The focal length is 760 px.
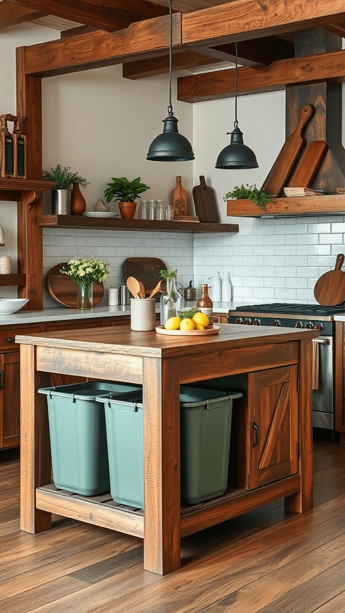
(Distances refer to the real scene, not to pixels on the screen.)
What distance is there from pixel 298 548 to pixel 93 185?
4.02 meters

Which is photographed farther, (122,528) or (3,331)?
(3,331)

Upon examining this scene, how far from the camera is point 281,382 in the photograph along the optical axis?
405 cm

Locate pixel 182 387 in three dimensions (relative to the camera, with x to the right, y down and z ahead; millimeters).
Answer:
(53, 438, 4102)

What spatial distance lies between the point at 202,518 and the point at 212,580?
0.38 metres

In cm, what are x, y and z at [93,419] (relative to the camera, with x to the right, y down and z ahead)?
(-39, 56, 376)

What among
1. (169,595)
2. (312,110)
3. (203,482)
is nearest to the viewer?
(169,595)

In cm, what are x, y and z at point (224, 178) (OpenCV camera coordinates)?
(52, -127, 753)

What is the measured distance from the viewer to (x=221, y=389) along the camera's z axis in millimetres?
4039

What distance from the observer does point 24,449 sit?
156 inches

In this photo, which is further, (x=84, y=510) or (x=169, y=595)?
(x=84, y=510)

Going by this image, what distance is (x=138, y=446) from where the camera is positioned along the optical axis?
3.57 m

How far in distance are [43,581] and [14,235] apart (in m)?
3.42

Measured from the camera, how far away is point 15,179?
5.71 meters

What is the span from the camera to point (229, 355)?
12.2 ft

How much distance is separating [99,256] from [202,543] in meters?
3.59

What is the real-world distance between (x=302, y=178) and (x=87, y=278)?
1.99 meters

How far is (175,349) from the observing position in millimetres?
3383

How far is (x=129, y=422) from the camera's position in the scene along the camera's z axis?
3.59 meters

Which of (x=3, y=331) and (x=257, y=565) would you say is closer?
(x=257, y=565)

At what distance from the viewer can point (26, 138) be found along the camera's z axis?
233 inches

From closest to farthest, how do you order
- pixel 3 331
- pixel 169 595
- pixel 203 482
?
pixel 169 595, pixel 203 482, pixel 3 331

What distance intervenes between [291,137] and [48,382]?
3585mm
